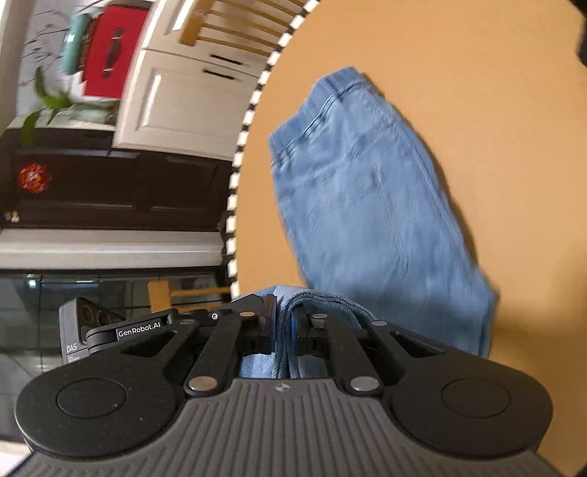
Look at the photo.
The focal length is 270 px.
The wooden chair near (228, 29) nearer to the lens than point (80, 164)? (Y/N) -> Y.
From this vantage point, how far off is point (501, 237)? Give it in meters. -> Estimated at 0.174m.
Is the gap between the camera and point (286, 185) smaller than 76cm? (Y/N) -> Y.
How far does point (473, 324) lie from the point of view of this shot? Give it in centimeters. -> 17.3cm, roughly.
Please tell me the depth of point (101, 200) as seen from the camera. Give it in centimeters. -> Its depth is about 157.6cm.
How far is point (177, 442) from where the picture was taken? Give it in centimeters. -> It's about 3.8cm away.
